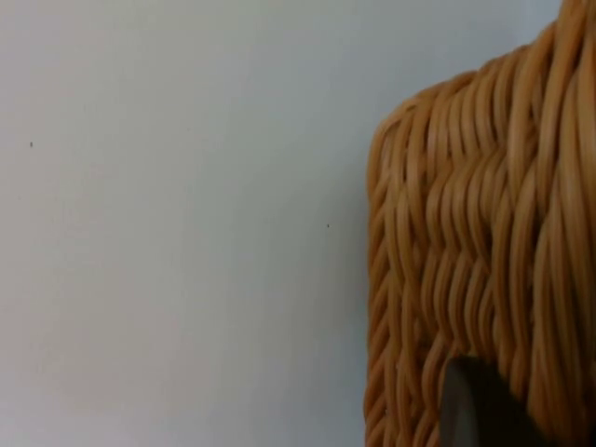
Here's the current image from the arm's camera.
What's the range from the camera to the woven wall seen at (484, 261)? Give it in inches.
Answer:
4.7 in
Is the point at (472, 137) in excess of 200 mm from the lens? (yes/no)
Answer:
No
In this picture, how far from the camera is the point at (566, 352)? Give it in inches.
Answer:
3.8 in
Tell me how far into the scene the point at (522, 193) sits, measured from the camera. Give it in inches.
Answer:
4.1 in
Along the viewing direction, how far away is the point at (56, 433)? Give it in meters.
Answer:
0.186 m
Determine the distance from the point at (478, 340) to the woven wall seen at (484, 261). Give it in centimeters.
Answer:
1.7 cm
